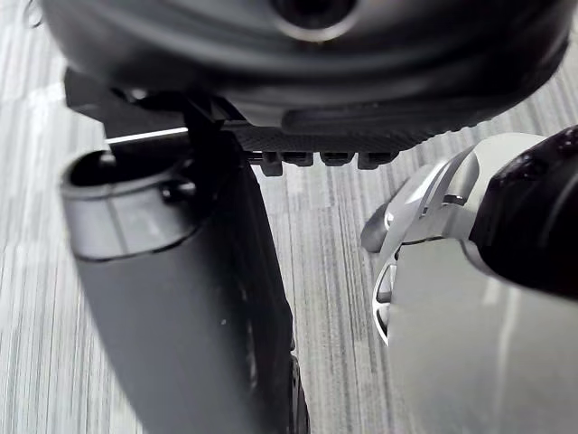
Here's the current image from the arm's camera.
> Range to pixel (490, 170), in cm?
around 16.4 cm
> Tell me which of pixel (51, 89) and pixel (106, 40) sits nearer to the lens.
pixel (106, 40)
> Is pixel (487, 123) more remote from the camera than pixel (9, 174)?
no
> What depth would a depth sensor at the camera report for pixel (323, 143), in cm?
around 8.1 cm
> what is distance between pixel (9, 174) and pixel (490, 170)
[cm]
around 119.1 cm
